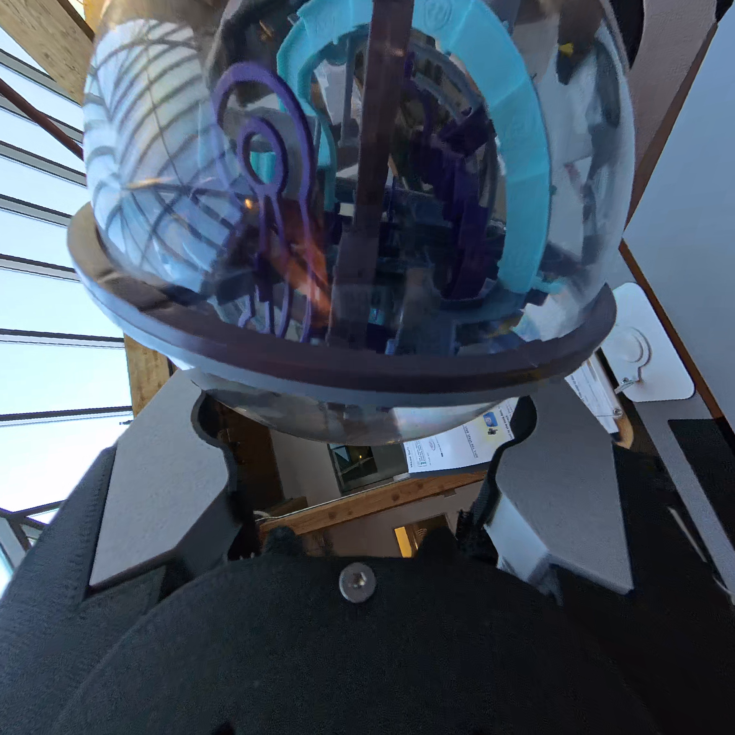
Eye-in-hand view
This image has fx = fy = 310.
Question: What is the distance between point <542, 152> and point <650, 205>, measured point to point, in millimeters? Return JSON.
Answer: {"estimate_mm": 619}

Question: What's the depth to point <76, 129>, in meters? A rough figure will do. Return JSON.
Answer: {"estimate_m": 4.12}

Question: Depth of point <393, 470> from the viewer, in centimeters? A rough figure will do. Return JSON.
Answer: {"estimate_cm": 402}

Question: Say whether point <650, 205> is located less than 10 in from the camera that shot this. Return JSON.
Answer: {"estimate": false}

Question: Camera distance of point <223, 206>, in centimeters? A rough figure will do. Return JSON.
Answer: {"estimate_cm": 6}

